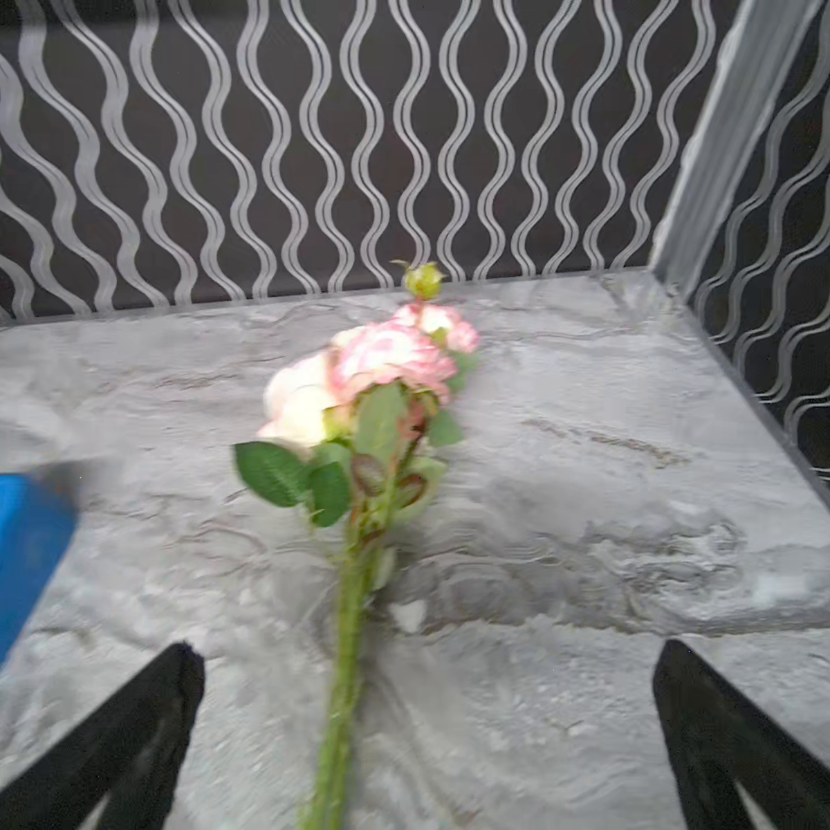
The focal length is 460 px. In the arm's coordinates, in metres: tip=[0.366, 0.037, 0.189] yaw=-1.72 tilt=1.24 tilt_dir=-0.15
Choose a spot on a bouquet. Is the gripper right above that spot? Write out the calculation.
Bouquet: pixel (358, 403)
Spot straight below the gripper: (431, 801)
Offset right in the image: about -0.046 m
Offset up in the image: about 0.174 m
Image right, in the arm's axes = (cos(yaw), sin(yaw)) = (cos(-1.72), sin(-1.72)) = (-0.149, -0.989)
Image up, in the arm's axes = (-sin(yaw), cos(yaw)) = (0.989, -0.149)
Move = offset right * image right + offset up * image up = -0.046 * (-0.149, -0.989) + 0.174 * (0.989, -0.149) = (0.179, 0.020) m
Goal = tip + move = (0.366, 0.037) + (0.179, 0.020) = (0.545, 0.057) m
Length of the move = sqrt(0.179^2 + 0.020^2) = 0.180 m
Lined up (within 0.02 m)? 0.180 >= 0.02, so no
